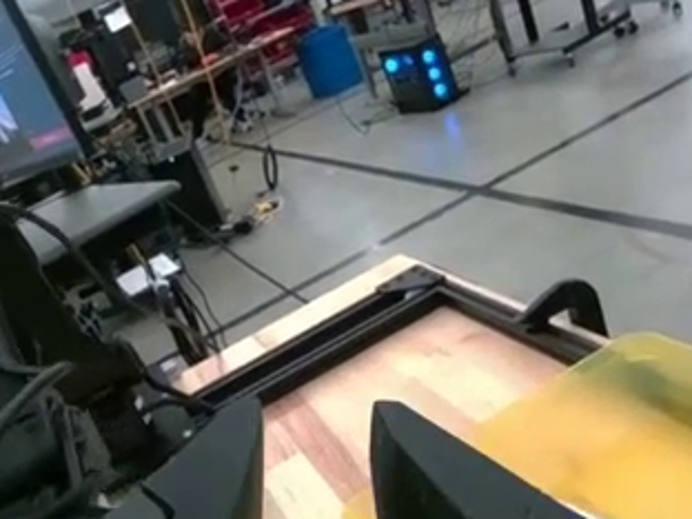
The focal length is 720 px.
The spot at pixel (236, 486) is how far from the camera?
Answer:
0.074 metres
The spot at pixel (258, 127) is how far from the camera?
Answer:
6.325 metres
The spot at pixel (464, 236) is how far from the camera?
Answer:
3.213 metres
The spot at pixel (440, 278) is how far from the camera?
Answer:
0.833 metres
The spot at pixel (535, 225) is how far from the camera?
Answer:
3.059 metres
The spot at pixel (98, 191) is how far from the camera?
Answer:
1.437 metres
